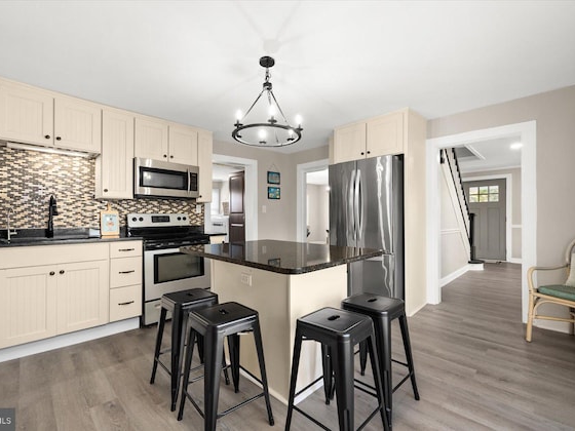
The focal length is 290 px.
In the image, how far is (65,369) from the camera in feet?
6.94

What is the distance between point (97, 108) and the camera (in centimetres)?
290

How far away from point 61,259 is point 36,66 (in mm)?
1578

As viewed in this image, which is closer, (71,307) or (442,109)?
(71,307)

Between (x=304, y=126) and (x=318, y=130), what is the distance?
1.00ft

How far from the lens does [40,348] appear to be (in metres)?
2.40

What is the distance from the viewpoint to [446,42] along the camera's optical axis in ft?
6.78

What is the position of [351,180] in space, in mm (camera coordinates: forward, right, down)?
(3586, 773, -431)

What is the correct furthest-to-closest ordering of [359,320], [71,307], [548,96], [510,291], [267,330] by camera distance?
1. [510,291]
2. [548,96]
3. [71,307]
4. [267,330]
5. [359,320]

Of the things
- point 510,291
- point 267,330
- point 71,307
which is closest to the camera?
point 267,330

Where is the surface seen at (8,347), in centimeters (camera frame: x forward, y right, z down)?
(223, -224, 106)

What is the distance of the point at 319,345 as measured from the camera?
197 cm

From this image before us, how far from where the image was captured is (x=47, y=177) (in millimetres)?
2829

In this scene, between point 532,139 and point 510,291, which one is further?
point 510,291

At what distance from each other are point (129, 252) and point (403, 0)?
3.02m

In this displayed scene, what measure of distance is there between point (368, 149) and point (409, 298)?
5.87 feet

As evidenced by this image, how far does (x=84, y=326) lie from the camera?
259cm

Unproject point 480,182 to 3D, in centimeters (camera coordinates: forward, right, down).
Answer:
(748, 477, -83)

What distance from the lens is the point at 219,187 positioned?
32.2 ft

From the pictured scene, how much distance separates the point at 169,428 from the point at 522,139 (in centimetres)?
399

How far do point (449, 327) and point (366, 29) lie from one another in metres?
2.81

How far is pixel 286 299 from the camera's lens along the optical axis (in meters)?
1.72

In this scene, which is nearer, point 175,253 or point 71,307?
point 71,307
